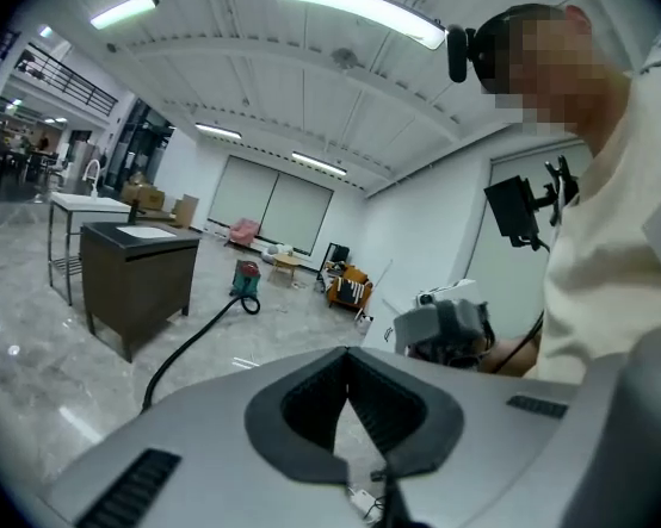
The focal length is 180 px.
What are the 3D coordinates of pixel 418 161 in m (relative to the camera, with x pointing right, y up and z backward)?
(1.384, 1.648, -2.447)

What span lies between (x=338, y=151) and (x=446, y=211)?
2365 millimetres

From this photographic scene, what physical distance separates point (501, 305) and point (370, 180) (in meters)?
4.109

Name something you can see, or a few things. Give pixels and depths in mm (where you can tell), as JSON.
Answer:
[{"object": "dark desk", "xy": [137, 273]}, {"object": "small red-and-green vacuum cleaner", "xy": [245, 278], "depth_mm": 2205}, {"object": "hose", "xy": [190, 345], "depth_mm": 1130}]

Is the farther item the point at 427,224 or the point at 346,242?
the point at 346,242

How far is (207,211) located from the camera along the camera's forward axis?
4799mm

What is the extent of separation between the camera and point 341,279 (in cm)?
292.0

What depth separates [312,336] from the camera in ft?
6.428

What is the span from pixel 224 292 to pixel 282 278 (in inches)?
62.44

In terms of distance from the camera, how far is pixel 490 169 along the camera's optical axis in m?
1.360

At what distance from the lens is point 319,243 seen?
17.668ft

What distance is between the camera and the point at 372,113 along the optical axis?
1929mm

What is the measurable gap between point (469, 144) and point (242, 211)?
220.05 inches

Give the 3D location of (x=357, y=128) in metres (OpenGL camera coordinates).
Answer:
(0.387, 2.101, -2.357)

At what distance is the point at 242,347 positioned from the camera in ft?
4.525

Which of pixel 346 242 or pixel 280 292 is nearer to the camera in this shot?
pixel 280 292

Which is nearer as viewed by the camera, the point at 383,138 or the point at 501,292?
the point at 501,292

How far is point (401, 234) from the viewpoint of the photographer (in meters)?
2.670
